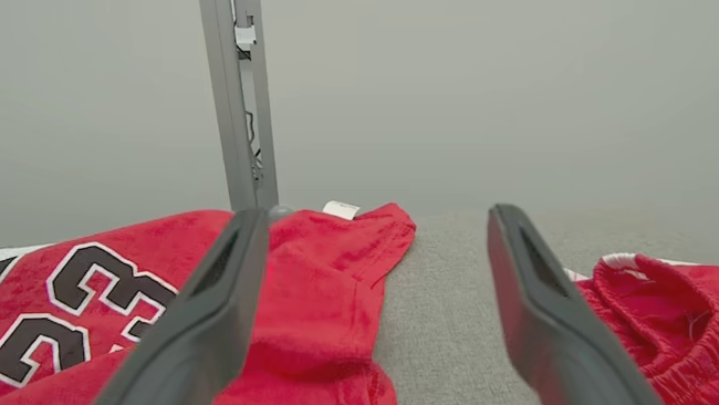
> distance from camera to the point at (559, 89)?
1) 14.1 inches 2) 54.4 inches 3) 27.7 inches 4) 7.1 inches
3) 27.7 inches
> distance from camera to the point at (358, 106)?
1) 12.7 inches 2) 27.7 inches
2) 27.7 inches
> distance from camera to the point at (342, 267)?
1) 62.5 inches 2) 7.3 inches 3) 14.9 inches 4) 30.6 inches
3) 14.9 inches
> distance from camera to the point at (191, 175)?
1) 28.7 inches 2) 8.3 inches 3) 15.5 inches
1) 28.7 inches
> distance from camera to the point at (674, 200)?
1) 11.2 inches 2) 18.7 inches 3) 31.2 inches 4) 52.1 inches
3) 31.2 inches
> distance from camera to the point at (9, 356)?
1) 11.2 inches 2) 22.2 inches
1) 11.2 inches
